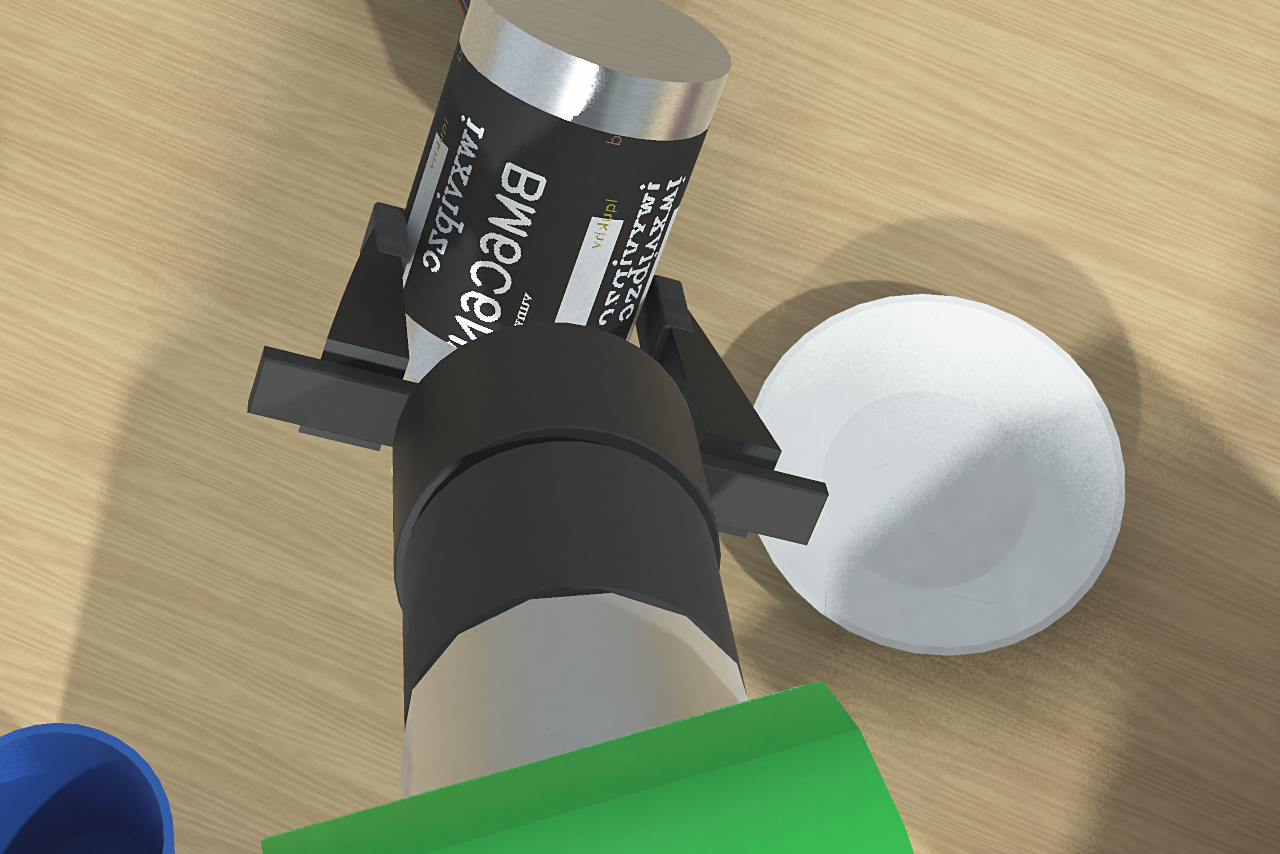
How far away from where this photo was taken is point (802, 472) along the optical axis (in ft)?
2.93

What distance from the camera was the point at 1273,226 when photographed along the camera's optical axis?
951 millimetres

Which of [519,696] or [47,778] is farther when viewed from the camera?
[47,778]

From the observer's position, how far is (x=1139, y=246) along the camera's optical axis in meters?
0.94

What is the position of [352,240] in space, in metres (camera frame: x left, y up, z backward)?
(0.111, 0.072, -0.928)

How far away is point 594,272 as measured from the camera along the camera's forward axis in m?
0.57

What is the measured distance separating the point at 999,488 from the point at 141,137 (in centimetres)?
35.8

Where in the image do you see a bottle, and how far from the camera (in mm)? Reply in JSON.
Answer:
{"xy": [554, 167], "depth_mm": 558}

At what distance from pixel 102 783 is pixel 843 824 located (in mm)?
490

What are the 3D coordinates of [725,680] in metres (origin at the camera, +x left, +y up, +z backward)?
(-0.015, -0.044, -0.421)

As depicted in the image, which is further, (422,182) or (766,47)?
(766,47)

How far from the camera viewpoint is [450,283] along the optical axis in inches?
22.75

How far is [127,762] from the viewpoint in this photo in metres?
0.76

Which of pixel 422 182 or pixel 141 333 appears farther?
pixel 141 333

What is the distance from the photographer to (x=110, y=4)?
95.9 centimetres

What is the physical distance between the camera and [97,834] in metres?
0.84

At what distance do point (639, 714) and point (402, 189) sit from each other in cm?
56.9

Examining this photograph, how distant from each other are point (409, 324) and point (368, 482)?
310mm
